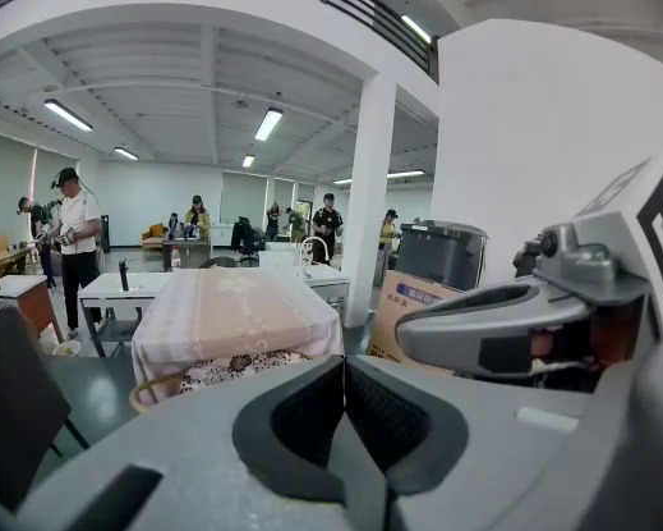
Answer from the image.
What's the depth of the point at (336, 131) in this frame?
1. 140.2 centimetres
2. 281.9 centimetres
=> 2. 281.9 centimetres
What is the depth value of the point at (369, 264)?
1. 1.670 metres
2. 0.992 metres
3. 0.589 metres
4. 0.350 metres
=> 1. 1.670 metres
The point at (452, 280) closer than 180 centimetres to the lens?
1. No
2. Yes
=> 2. Yes
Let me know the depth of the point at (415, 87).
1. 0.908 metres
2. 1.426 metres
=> 2. 1.426 metres
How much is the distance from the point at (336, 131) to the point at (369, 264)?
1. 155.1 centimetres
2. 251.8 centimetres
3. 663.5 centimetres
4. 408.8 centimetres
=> 2. 251.8 centimetres
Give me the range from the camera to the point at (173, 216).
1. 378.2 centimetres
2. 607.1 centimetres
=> 1. 378.2 centimetres
